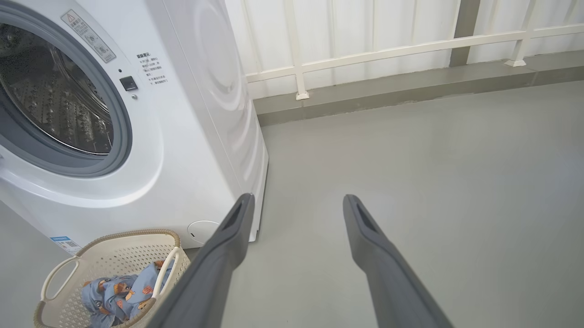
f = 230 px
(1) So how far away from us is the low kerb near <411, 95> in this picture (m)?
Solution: 1.06 m
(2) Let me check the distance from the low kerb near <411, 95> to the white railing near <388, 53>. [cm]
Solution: 23 cm
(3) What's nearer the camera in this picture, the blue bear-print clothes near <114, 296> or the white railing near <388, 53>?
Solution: the blue bear-print clothes
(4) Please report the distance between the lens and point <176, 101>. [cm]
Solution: 37 cm
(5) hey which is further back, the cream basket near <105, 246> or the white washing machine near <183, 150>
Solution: the cream basket
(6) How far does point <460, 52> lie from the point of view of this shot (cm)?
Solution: 113 cm
